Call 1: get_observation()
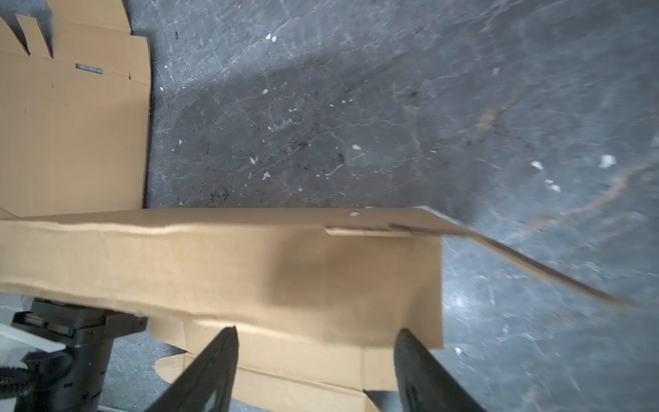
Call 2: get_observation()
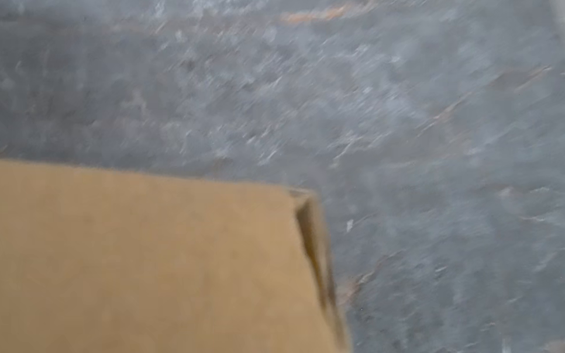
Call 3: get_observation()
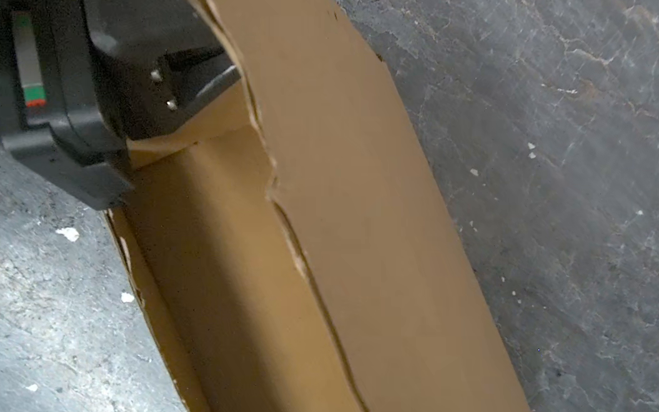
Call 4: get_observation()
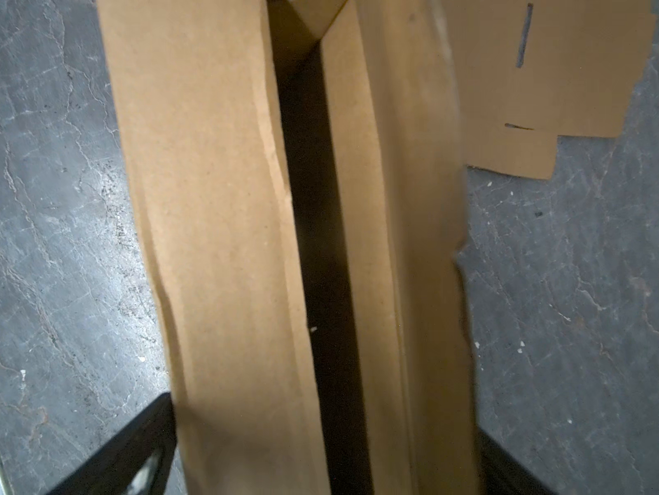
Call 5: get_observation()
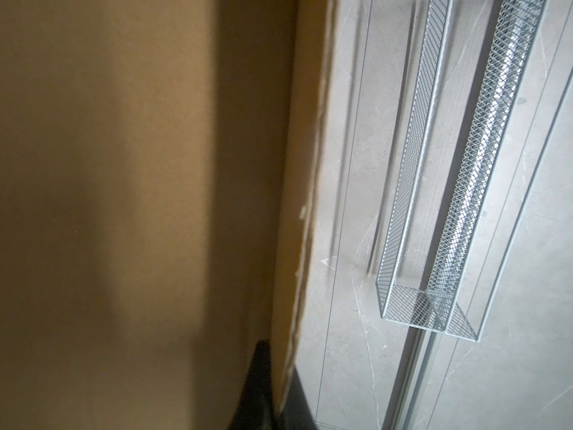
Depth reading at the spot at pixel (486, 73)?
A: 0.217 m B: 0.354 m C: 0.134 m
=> B
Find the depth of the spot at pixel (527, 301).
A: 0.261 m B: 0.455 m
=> B
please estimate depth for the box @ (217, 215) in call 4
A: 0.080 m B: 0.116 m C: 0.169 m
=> A
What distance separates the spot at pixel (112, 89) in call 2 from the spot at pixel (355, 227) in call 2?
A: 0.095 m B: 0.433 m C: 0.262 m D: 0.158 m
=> D
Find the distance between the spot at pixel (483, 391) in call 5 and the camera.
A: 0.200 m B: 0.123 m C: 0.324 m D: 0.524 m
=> D
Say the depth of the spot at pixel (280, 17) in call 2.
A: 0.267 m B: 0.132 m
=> A
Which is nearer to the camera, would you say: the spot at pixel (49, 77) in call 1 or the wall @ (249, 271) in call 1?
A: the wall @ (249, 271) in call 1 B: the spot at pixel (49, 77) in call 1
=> A
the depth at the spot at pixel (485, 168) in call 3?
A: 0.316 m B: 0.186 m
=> A
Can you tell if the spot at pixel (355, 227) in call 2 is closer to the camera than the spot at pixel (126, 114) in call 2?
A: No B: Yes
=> A
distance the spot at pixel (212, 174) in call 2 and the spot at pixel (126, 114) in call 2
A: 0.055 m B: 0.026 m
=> A
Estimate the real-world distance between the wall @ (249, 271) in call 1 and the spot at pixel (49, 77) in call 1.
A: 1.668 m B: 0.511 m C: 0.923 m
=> B
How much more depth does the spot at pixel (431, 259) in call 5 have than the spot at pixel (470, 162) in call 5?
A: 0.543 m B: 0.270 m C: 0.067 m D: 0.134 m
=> C
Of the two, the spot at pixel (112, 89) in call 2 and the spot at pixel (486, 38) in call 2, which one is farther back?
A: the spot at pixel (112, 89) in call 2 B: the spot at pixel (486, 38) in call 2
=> B
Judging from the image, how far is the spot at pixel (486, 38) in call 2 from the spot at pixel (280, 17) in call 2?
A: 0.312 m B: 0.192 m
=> B
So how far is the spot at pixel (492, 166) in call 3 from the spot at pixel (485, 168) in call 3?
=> 0.006 m
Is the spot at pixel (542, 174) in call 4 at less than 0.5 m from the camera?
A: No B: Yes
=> B
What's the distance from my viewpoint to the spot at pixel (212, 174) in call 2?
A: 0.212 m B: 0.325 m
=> A
